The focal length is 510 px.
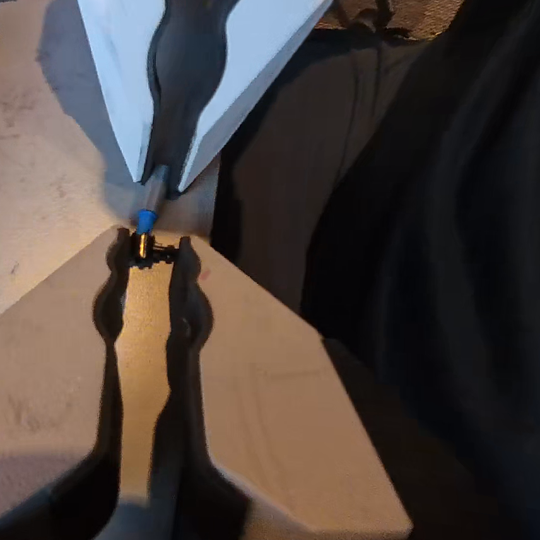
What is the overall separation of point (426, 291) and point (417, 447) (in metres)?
0.127

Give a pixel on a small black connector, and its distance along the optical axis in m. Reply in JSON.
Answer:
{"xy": [149, 253], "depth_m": 0.145}

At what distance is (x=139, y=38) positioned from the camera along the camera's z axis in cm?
12.1

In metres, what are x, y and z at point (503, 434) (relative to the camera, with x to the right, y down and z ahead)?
(0.067, 0.050, 0.172)

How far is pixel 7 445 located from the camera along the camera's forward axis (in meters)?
0.066

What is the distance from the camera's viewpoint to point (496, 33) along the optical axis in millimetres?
279

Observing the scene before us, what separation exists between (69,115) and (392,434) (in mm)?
131

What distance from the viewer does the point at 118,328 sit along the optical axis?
0.391 feet

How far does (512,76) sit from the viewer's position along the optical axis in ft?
0.763

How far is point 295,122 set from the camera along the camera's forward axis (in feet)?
0.963

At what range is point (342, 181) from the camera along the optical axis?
27.7 cm

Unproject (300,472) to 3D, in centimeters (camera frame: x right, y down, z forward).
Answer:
(0.3, 2.8, 7.2)

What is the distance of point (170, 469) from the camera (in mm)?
135
